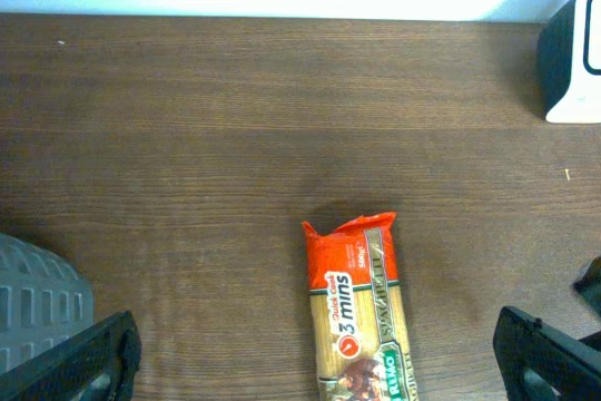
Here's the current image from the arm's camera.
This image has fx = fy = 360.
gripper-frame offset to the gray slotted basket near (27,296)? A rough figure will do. 7 in to the left; 3 in down; 4 in forward
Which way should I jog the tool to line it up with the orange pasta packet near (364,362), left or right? right
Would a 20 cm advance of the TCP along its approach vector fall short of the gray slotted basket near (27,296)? nope
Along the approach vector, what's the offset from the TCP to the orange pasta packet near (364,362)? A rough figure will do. 6 in
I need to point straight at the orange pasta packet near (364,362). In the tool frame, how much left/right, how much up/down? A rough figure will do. 2 in to the right; 7 in down
